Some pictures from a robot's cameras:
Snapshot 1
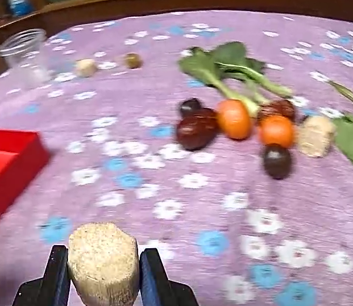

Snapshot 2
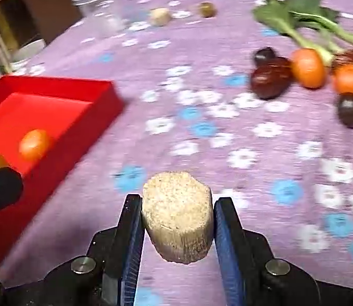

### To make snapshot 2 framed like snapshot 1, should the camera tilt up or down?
Up

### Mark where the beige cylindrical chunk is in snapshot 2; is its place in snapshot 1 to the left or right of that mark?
Left

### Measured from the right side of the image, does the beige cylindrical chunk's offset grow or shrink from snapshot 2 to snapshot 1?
Grow

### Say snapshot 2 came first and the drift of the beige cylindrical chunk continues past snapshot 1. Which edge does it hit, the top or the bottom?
The bottom

